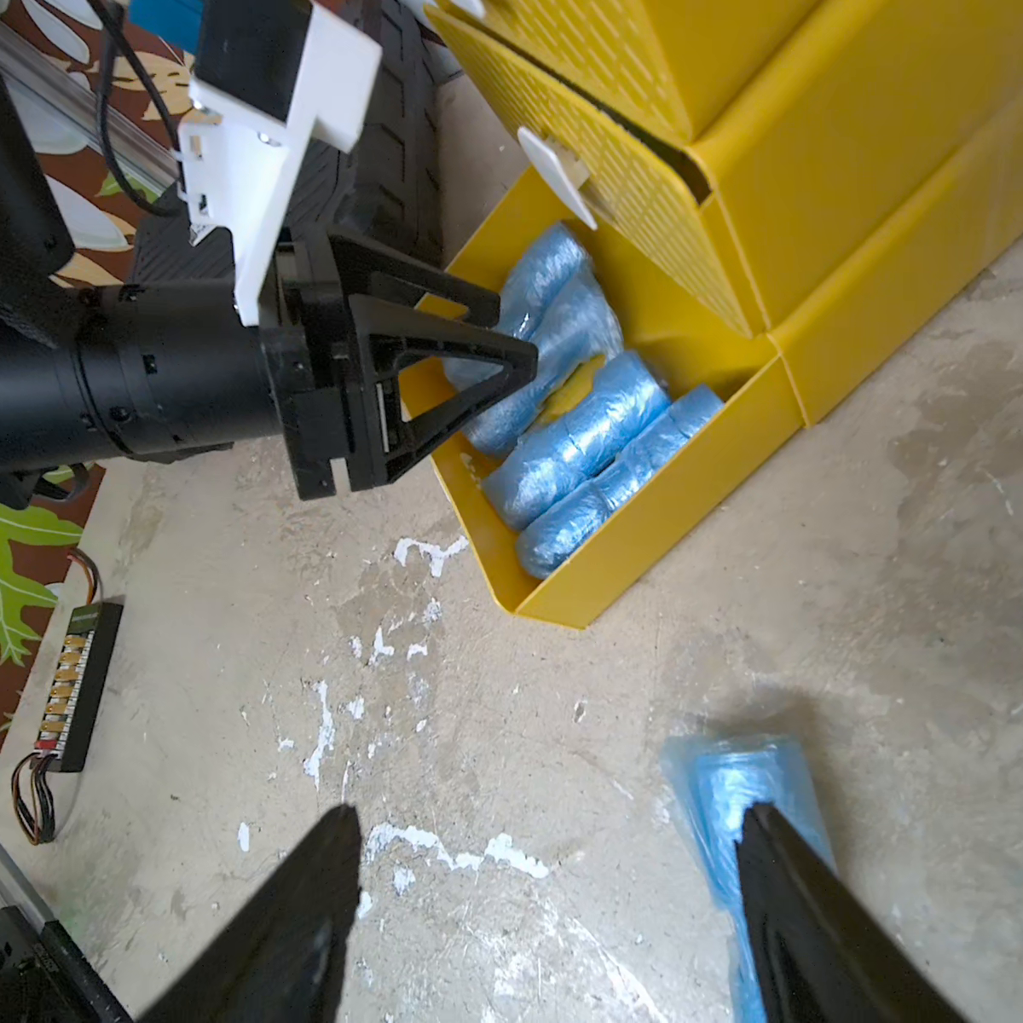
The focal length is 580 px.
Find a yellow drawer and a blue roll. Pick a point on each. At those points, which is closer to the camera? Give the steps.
Yellow drawer: at (665, 58), depth ≈ 10.7 cm
Blue roll: at (563, 453), depth ≈ 27.4 cm
Depths: 10.7 < 27.4
Closer: yellow drawer
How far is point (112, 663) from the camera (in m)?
0.53
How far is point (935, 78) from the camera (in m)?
0.14
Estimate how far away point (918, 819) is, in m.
0.19
